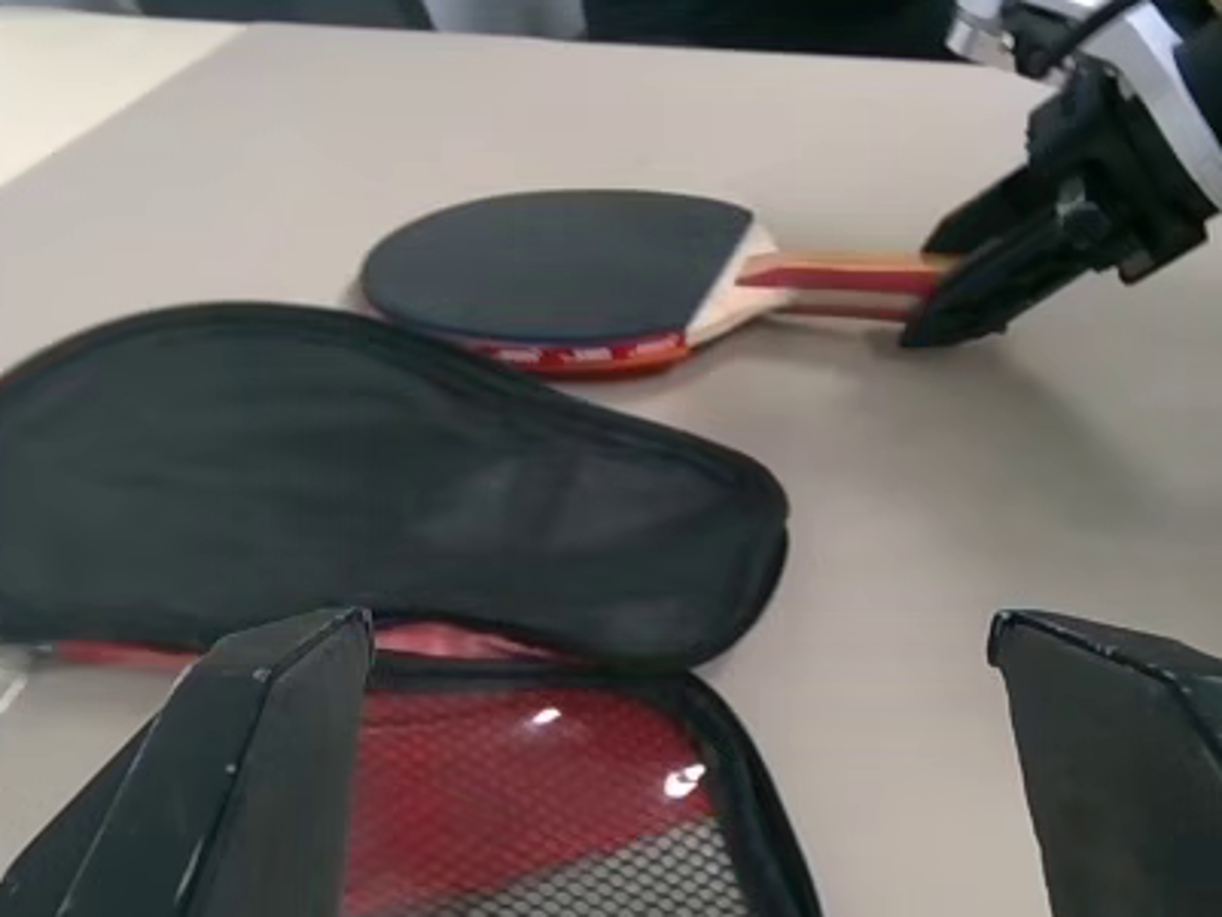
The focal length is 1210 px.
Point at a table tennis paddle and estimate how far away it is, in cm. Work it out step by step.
Position in the image: (543, 281)
Opposite edges: (361, 283), (937, 283)
Size in the image = 937 − 361 = 576 px
Actual size ≈ 21.3 cm
Depth = focal length × actual size ÷ size in the image = 1210 × 21.3 ÷ 576 = 44.7 cm
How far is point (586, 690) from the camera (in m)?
0.291
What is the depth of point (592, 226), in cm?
49.2
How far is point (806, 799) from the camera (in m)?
0.272
